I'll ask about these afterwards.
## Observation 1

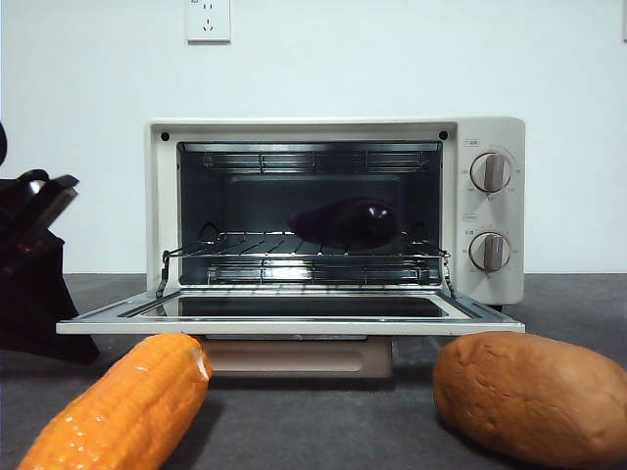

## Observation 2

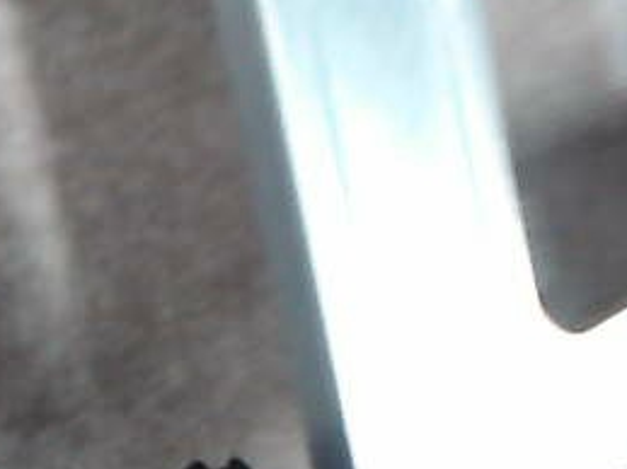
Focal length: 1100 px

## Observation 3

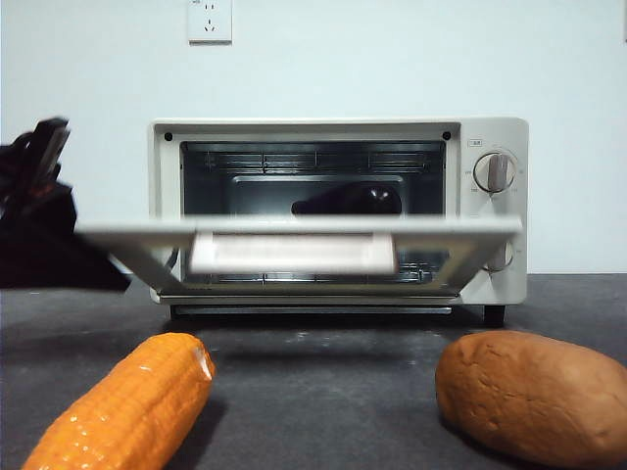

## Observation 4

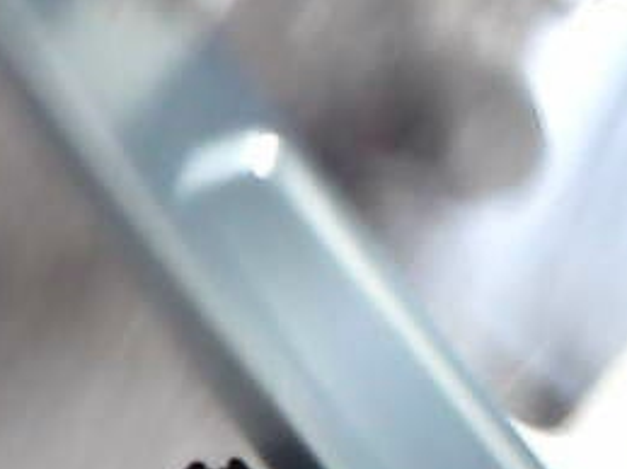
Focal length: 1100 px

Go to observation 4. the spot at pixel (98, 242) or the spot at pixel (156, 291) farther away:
The spot at pixel (98, 242)
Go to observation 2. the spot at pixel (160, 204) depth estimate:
13.6 cm
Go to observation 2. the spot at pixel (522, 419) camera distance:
11.3 cm
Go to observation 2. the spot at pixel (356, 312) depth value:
9.8 cm
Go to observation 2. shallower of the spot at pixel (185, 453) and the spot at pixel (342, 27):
The spot at pixel (342, 27)
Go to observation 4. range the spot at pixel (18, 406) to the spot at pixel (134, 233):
7.9 cm
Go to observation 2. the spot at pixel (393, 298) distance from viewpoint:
10.1 cm
